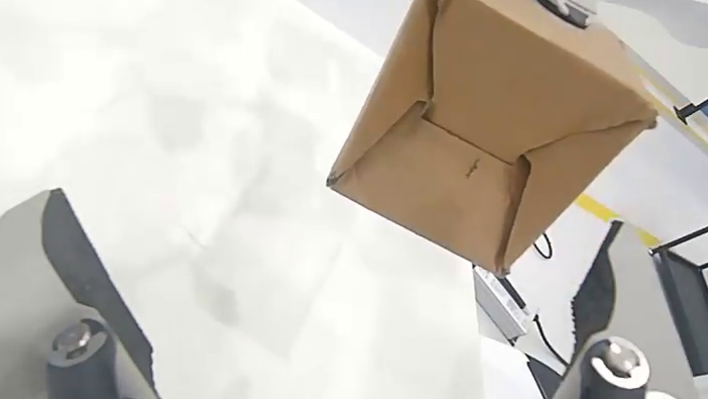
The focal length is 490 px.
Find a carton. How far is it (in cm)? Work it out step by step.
Position in the image: (487, 116)
Endpoints: (384, 62), (598, 175)
Size in pixels = √((598 - 384)² + (175 - 62)²) = 242 px
Real size ≈ 7.8 cm
Depth = focal length · real size / size in pixels = 490 · 7.8 / 242 = 15.8 cm
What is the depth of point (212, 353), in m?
0.321
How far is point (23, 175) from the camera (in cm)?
30.2
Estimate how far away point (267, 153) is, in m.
0.433
